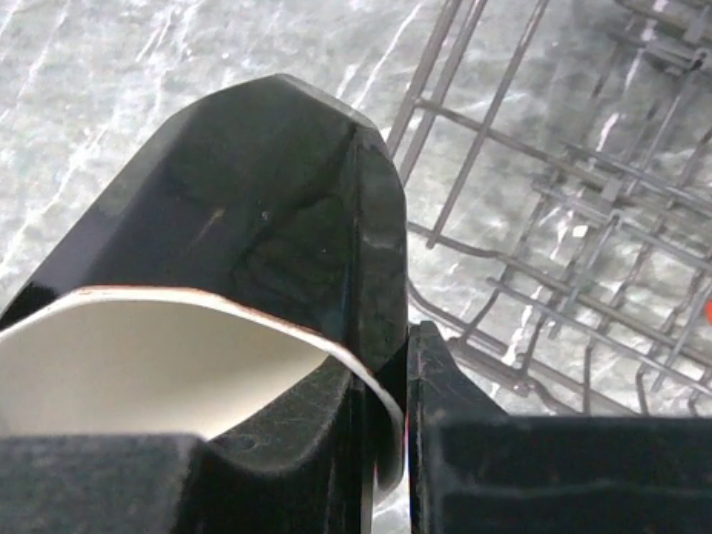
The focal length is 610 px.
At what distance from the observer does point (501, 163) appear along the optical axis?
12.77 inches

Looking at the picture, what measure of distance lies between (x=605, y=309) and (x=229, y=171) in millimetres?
244

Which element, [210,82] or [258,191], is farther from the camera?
[210,82]

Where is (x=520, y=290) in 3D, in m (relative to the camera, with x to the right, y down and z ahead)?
(0.093, 0.013, 0.332)

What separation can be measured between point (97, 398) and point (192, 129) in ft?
0.220

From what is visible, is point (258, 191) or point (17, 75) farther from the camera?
point (17, 75)

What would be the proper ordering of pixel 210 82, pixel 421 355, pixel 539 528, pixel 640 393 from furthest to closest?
1. pixel 210 82
2. pixel 640 393
3. pixel 421 355
4. pixel 539 528

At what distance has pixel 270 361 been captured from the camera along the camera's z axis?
0.539 feet

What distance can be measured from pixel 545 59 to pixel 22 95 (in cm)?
36.0

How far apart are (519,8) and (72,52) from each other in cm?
29.8

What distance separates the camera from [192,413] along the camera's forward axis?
16.2 centimetres

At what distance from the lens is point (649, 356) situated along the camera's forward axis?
305 mm

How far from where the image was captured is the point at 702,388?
293 mm

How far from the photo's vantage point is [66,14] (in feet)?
1.372

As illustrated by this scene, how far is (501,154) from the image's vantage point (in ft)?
1.062

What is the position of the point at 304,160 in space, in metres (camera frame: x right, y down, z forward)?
(-0.011, -0.024, 0.138)

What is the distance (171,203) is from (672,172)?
26.3 centimetres

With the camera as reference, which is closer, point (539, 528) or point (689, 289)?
point (539, 528)

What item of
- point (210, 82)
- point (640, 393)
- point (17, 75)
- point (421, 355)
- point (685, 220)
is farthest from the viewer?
point (17, 75)

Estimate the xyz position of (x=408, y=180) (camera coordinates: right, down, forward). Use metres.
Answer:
(0.031, -0.050, 0.346)

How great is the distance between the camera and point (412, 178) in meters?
0.345

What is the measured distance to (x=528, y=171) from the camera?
319 millimetres

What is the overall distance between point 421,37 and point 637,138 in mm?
129
